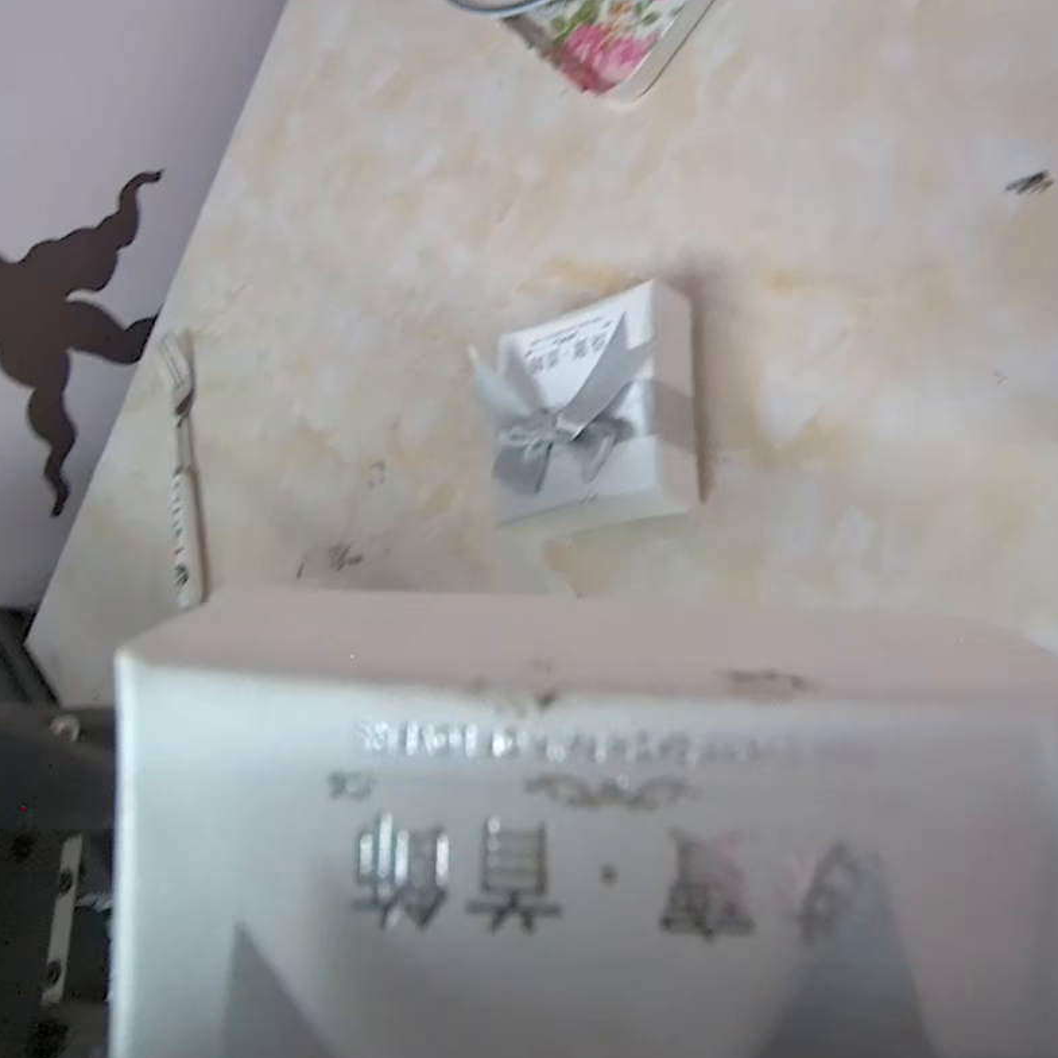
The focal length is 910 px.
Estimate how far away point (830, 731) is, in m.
0.062
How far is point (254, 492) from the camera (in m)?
0.507
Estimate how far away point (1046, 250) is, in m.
0.275
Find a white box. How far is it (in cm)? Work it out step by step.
Position in the image: (607, 481)
Edge pixels: (577, 310), (609, 522)
Size in the image = √((609 − 577)² + (522 − 310)²) = 214 px
Physical size ≈ 7.4 cm
Depth = focal length × physical size ÷ size in the image = 910 × 7.4 ÷ 214 = 31.5 cm
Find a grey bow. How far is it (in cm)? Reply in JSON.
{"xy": [534, 425], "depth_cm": 33.0}
